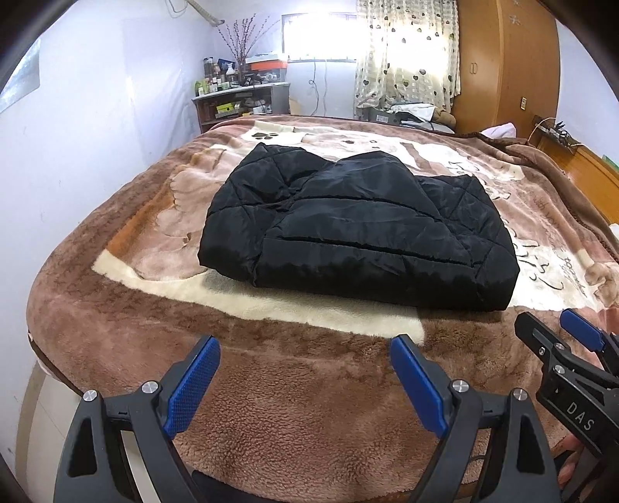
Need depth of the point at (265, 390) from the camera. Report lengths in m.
0.205
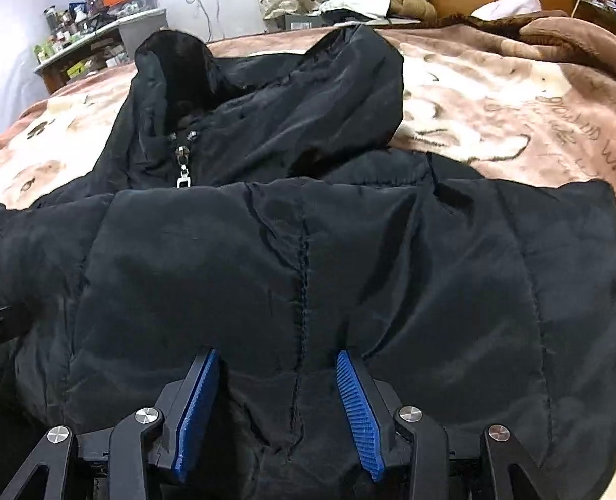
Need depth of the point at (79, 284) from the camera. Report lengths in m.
0.117
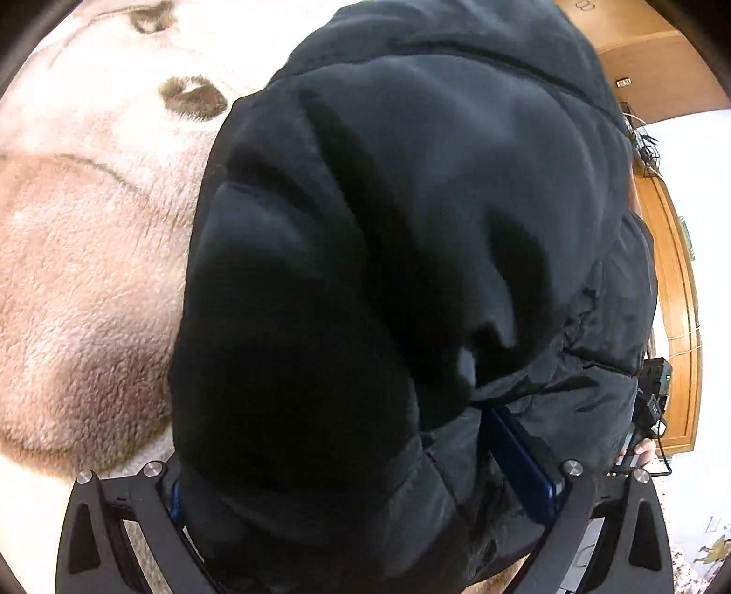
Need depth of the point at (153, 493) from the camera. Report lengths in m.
0.049
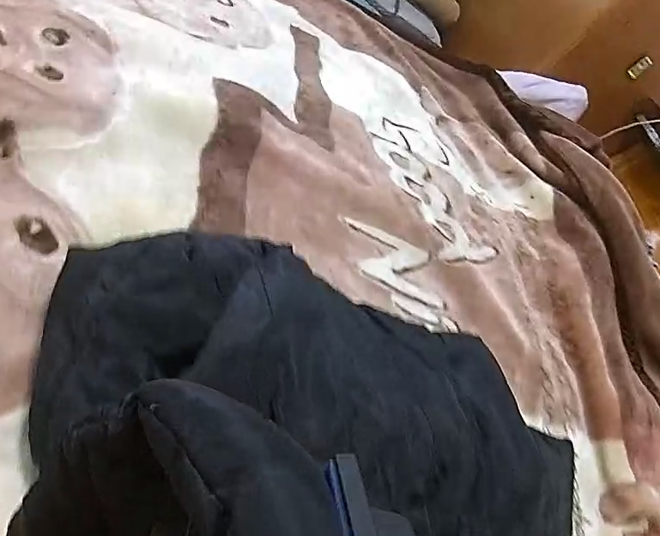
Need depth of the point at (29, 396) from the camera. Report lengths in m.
0.293
